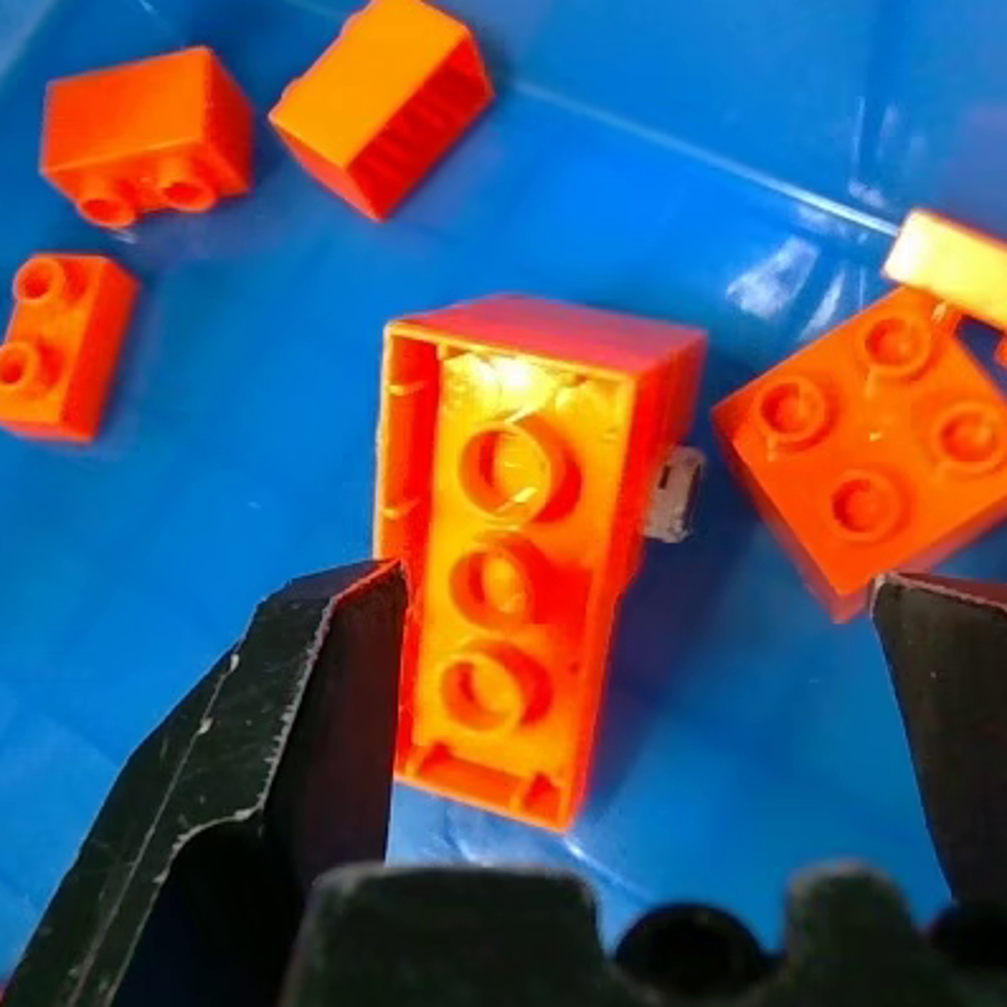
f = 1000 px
Operator: the orange brick at [876, 445], width
In millimeters, please.
Robot: About 34 mm.
Operator: For this image, determine the depth of the orange brick at [876, 445]. In millimeters, please.
Robot: About 130 mm.
